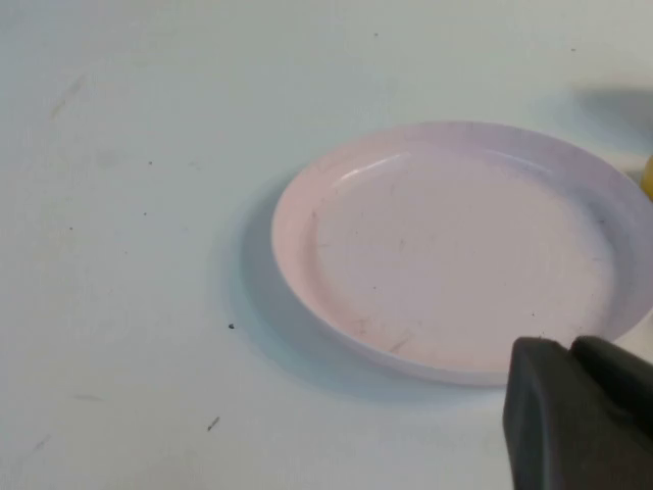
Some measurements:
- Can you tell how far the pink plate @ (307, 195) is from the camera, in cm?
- The depth of the pink plate @ (307, 195) is 34.2 centimeters.
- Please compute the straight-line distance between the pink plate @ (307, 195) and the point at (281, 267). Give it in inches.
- Going straight from the pink plate @ (307, 195) to the point at (281, 267) covers 2.5 inches.
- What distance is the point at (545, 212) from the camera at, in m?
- From the viewpoint of this photo, the point at (545, 212) is 0.330 meters away.
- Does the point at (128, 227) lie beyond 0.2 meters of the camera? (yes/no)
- yes
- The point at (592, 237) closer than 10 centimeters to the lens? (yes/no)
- no
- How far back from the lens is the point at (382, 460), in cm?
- Measured from the camera, the point at (382, 460) is 23.5 centimeters away.
